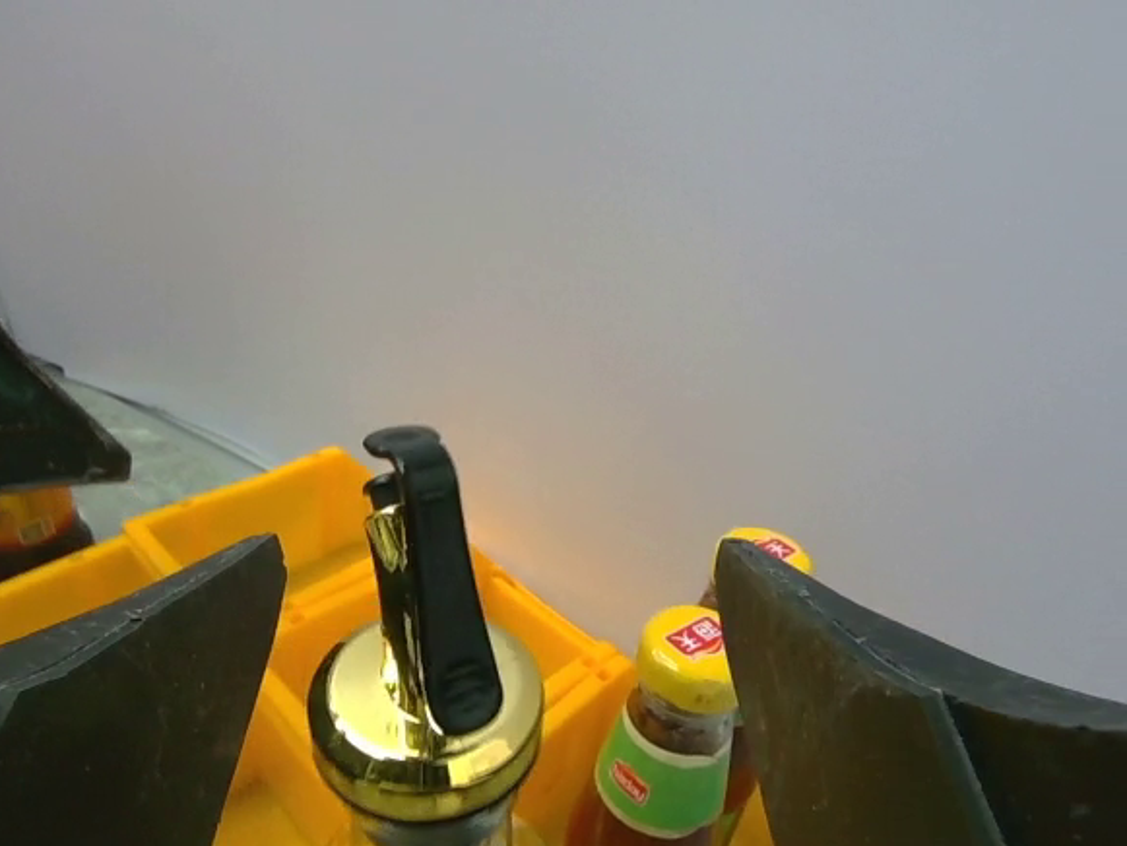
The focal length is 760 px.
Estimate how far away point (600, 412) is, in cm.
40.4
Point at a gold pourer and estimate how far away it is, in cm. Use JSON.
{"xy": [425, 707], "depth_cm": 10.2}
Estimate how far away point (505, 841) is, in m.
0.128
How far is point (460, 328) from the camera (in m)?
0.437
